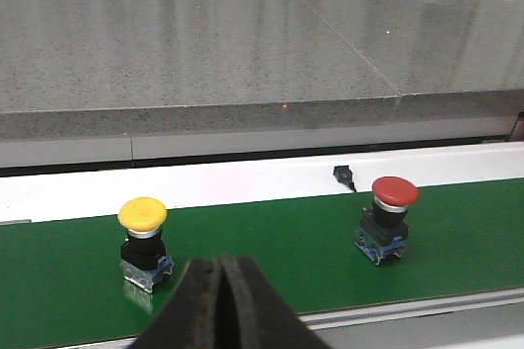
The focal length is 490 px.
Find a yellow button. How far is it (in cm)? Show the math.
Pixel: (143, 214)
Opposite edges: (118, 214), (166, 214)
Apparent size = 166 - 118 = 48 px
True size ≈ 3.6 cm
Distance from the camera = focal length * true size / apparent size = 490 * 3.6 / 48 = 36.8 cm
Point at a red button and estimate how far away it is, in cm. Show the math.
Pixel: (394, 190)
Opposite edges: (373, 191), (419, 191)
Apparent size = 419 - 373 = 46 px
True size ≈ 3.7 cm
Distance from the camera = focal length * true size / apparent size = 490 * 3.7 / 46 = 39.4 cm
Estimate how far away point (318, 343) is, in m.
0.08
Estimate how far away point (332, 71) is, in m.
0.73
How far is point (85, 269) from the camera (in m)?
0.43
